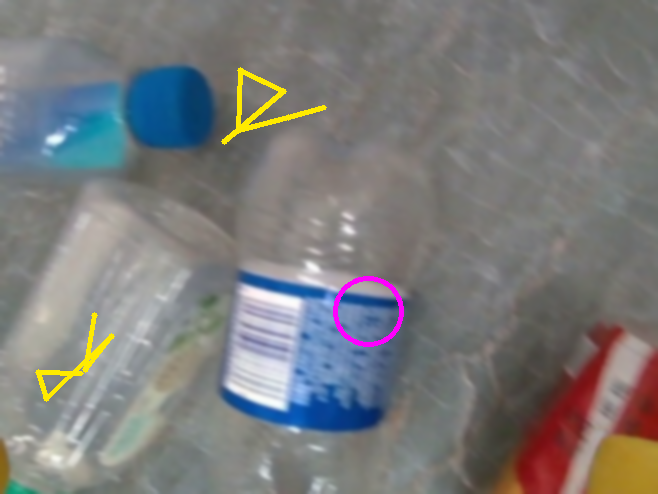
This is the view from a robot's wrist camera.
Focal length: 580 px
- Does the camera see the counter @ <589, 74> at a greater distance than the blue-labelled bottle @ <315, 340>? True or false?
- True
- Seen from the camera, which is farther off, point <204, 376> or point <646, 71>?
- Point <204, 376>
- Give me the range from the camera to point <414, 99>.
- ~8.6 inches
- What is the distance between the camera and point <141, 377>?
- ~7.6 inches
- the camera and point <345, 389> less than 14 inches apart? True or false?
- True
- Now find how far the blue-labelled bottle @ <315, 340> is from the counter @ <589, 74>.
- ~5.2 inches
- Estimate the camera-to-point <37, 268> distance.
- ~10.5 inches
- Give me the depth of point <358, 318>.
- ~6.6 inches
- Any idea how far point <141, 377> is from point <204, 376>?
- ~1.8 inches
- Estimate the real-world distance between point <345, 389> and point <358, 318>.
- ~0.8 inches
